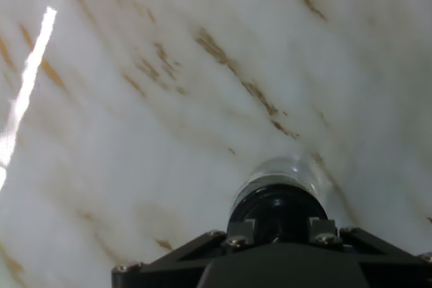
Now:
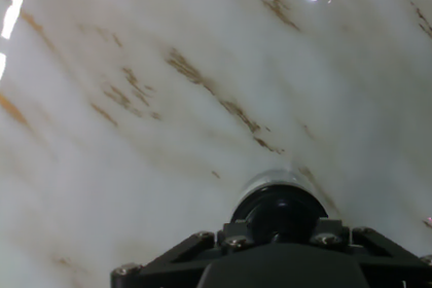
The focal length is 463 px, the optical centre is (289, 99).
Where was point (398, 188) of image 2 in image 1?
[407, 183]
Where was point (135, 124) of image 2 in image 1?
[162, 97]
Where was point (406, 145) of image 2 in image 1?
[420, 142]
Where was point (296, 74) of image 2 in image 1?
[318, 63]
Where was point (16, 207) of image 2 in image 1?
[51, 161]
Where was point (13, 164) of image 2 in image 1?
[51, 122]
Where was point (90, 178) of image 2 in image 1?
[117, 142]
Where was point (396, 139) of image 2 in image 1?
[410, 135]
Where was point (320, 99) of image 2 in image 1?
[339, 89]
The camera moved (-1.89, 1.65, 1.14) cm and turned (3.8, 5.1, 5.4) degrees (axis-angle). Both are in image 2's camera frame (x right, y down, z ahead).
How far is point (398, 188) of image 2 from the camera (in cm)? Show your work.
Same point in image 1: (407, 183)
Lens distortion: small
Without the rotation = (407, 183) rotated by (-3.8, -5.1, -5.4) degrees = (374, 204)
Disparity in x = 374 - 398 = -24 px
Pixels from centre = 374 - 289 = 85 px
Depth = (focal length × move right - pixels from centre × move ahead) / disparity = (463 × (-1.89) - 85 × 1.14) / (-24) = (-875.07 - 96.9) / (-24) = -971.97 / (-24) = 40.5 cm
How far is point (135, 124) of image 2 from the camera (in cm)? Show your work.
Same point in image 1: (162, 97)
Lens distortion: small
Without the rotation = (162, 97) rotated by (-3.8, -5.1, -5.4) degrees = (118, 142)
Disparity in y = 142 - 124 = 18 px
Pixels from centre = 142 - 99 = 43 px
Depth = (focal length × move down - pixels from centre × move ahead) / disparity = (463 × 1.65 - 43 × 1.14) / 18 = (763.95 - 49.02) / 18 = 714.93 / 18 = 39.7 cm
